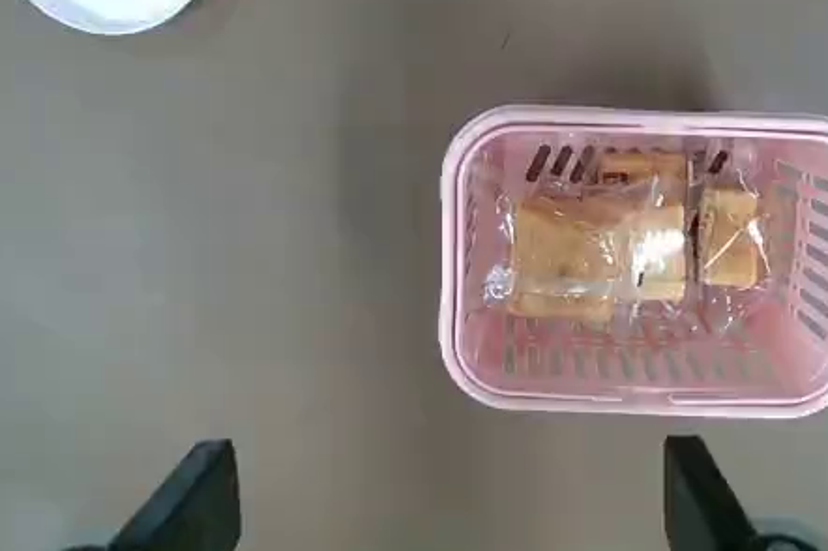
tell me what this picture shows it's a view down onto a grey-brown surface with a pink slotted basket of tan items in clear wrapping on the right, part of a white round object at the top left, and two dark gripper fingers at the bottom.
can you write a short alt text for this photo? a pink plastic basket holding clear-wrapped, light brown food items on a plain grey-brown surface.
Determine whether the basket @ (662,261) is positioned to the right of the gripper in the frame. Yep
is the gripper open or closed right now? it's open, with its two dark fingers spread well apart.
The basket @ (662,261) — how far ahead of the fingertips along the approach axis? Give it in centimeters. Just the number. 34.2
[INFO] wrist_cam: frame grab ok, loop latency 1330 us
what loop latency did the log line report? 1330 us
